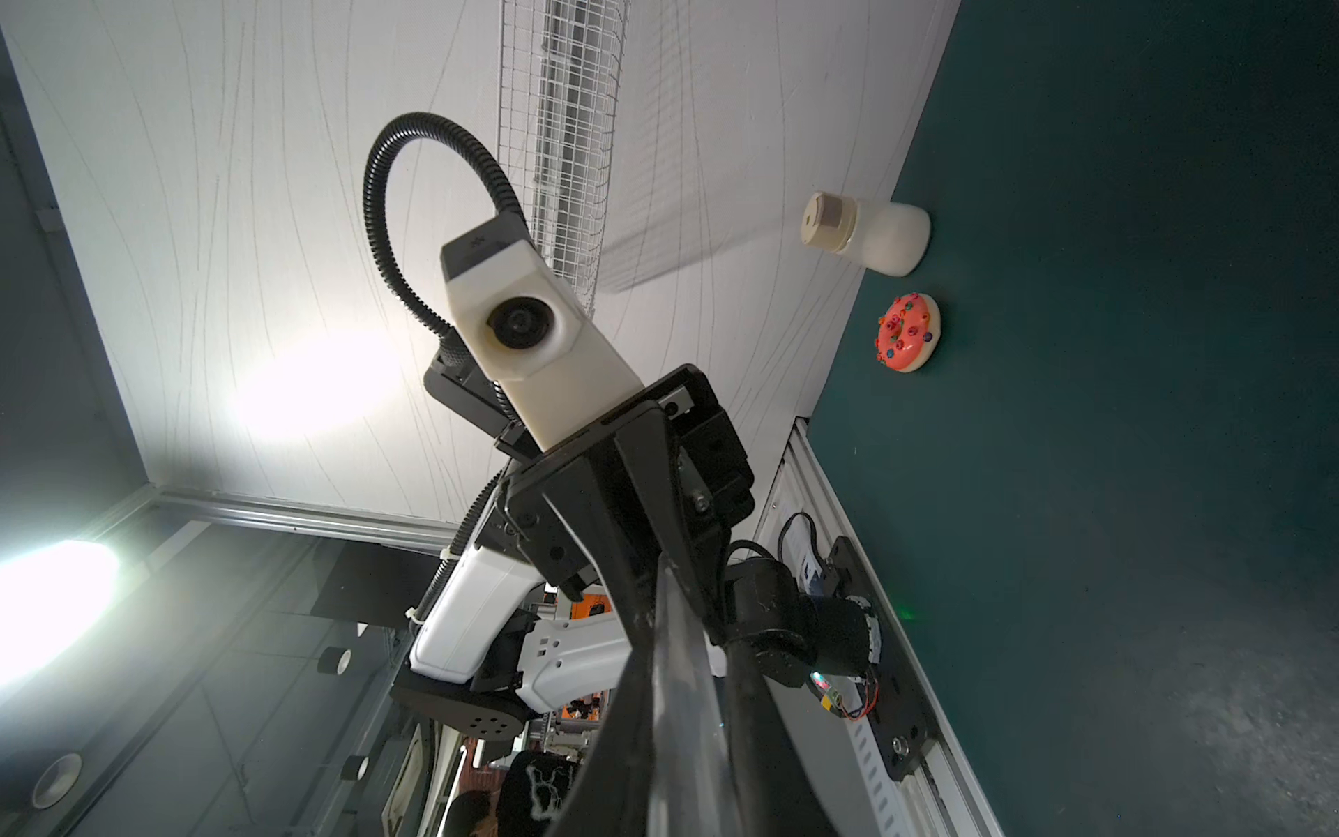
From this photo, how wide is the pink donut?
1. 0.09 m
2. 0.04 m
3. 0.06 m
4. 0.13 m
3.
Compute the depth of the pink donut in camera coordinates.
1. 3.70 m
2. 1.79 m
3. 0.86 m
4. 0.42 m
4.
